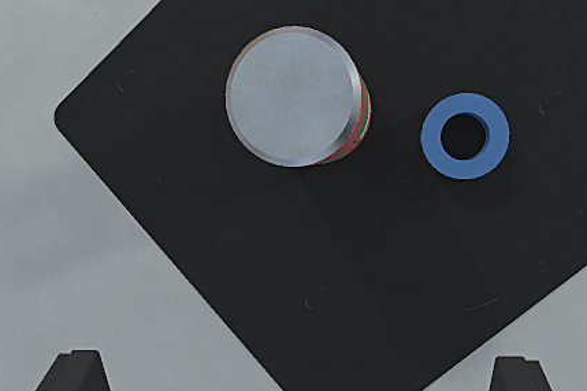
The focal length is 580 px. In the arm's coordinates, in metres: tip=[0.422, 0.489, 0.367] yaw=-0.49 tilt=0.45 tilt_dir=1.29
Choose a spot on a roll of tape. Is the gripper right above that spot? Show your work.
Roll of tape: at (491, 129)
Spot straight below the gripper: (368, 221)
Error right in the picture ≈ 0.082 m
Error up in the picture ≈ 0.065 m
Picture right, in the arm's axes = (cos(yaw), sin(yaw)) = (cos(-0.49), sin(-0.49)) = (0.882, -0.471)
Picture up, in the arm's axes = (-sin(yaw), cos(yaw)) = (0.471, 0.882)
Move = error right × picture right + error up × picture up = 0.082 × (0.882, -0.471) + 0.065 × (0.471, 0.882) = (0.103, 0.019) m
Goal = tip + move = (0.422, 0.489) + (0.103, 0.019) = (0.525, 0.508) m
Length of the move = √(0.103² + 0.019²) = 0.105 m
Lined up (within 0.02 m)? 0.105 ≥ 0.02, so no
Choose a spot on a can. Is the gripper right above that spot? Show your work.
Can: at (297, 99)
Spot straight below the gripper: (368, 221)
Error right in the picture ≈ -0.032 m
Error up in the picture ≈ 0.078 m
Picture right, in the arm's axes = (cos(yaw), sin(yaw)) = (cos(-0.49), sin(-0.49)) = (0.882, -0.471)
Picture up, in the arm's axes = (-sin(yaw), cos(yaw)) = (0.471, 0.882)
Move = error right × picture right + error up × picture up = -0.032 × (0.882, -0.471) + 0.078 × (0.471, 0.882) = (0.009, 0.084) m
Goal = tip + move = (0.422, 0.489) + (0.009, 0.084) = (0.431, 0.573) m
Length of the move = √(0.009² + 0.084²) = 0.084 m
Lined up (within 0.02 m)? 0.084 ≥ 0.02, so no
